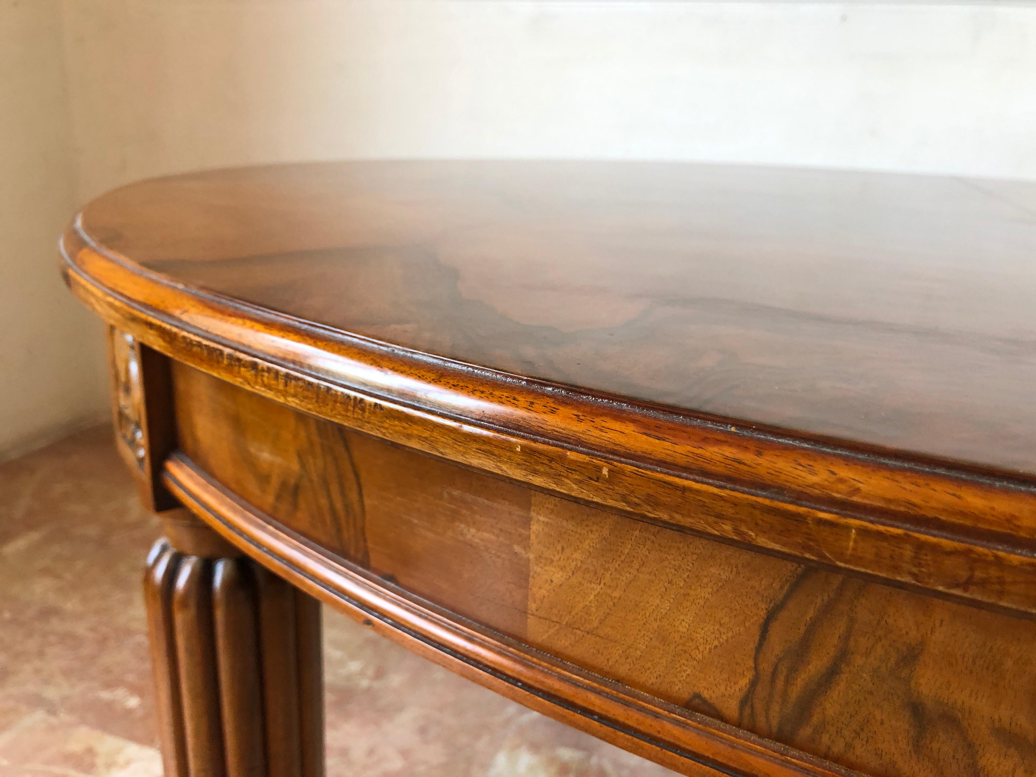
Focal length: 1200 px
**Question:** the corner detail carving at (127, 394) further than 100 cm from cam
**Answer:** Nope

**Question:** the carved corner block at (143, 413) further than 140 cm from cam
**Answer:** Nope

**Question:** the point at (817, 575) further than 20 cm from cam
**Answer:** Yep

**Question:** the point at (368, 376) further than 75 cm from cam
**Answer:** Nope

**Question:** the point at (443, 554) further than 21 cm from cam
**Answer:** Yep

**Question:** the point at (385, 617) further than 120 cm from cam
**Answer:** Nope

